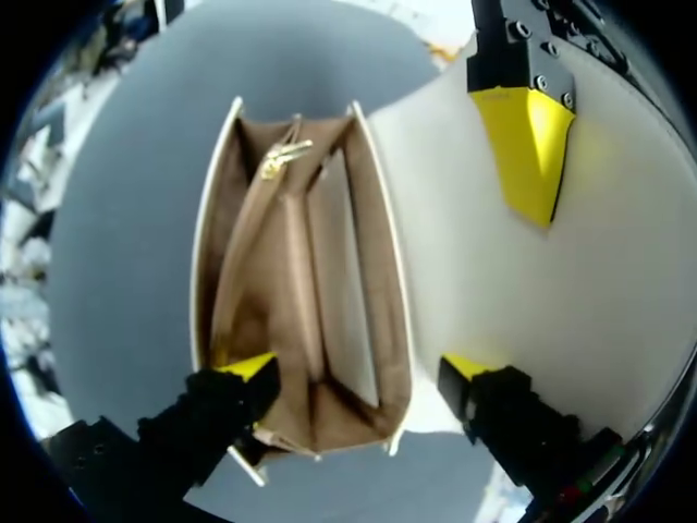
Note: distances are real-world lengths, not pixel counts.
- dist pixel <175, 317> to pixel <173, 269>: 43 millimetres.
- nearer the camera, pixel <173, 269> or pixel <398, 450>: Pixel <173, 269>.
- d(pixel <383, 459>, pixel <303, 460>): 102 millimetres.
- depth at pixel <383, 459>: 217 millimetres.
